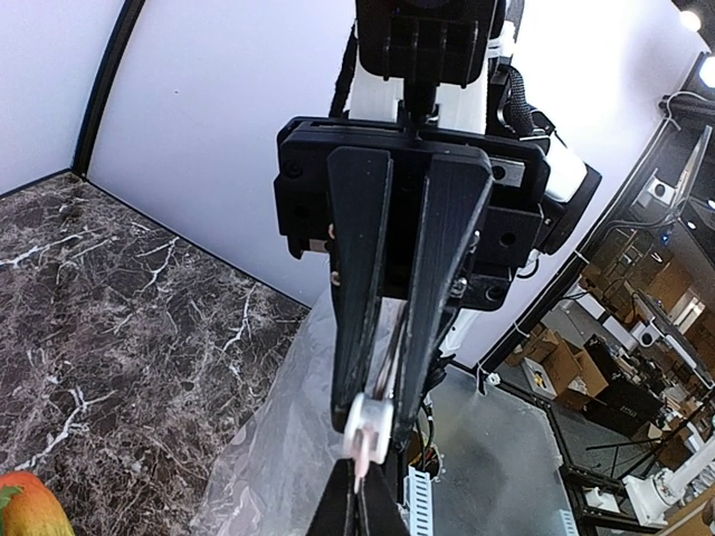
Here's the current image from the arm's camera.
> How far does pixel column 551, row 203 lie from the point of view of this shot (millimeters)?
380 millimeters
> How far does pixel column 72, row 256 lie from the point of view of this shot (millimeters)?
475 millimeters
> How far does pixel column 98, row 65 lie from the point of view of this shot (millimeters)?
574 millimeters
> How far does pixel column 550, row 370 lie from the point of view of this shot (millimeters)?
2970 millimeters
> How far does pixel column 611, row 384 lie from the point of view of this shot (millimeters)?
2664 millimeters
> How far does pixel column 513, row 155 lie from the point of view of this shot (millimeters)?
127 millimeters
